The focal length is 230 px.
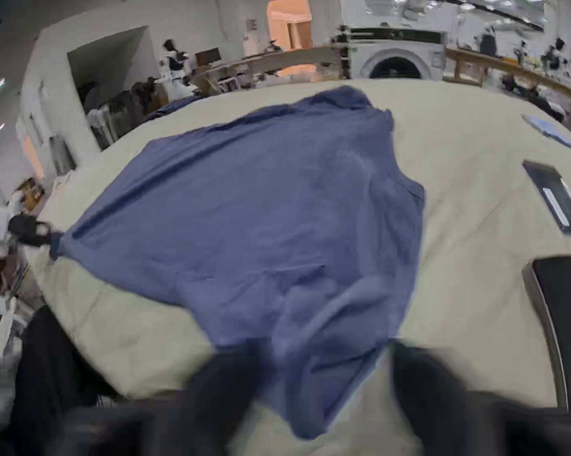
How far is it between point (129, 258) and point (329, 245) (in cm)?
26.8

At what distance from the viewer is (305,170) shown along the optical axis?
31.8 centimetres

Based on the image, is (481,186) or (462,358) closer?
(462,358)

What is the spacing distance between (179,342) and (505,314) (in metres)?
0.281

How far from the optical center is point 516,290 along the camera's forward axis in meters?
0.124

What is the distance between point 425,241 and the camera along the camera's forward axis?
190 millimetres

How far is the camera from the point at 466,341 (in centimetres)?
11.7

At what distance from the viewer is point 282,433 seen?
0.113m

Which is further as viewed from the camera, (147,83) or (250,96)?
(147,83)

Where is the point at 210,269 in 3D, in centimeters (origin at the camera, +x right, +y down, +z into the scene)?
(-7.8, 4.1, 22.9)

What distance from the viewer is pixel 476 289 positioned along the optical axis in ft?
0.462

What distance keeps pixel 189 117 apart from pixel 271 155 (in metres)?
0.651

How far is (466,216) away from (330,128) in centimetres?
29.6

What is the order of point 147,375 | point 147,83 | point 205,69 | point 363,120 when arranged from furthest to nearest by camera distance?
point 205,69
point 147,83
point 363,120
point 147,375

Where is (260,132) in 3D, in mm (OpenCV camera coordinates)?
(-57, -200, 461)

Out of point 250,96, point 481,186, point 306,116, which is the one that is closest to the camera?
point 481,186

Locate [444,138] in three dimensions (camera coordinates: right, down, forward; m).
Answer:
(0.273, -0.165, 0.322)

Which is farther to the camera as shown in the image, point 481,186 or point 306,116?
point 306,116

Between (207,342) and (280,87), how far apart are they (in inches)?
41.96

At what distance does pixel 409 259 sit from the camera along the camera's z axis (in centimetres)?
17.5

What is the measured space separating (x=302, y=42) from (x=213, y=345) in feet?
23.606

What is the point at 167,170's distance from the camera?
43.5 cm

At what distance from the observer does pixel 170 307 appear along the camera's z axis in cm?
20.7
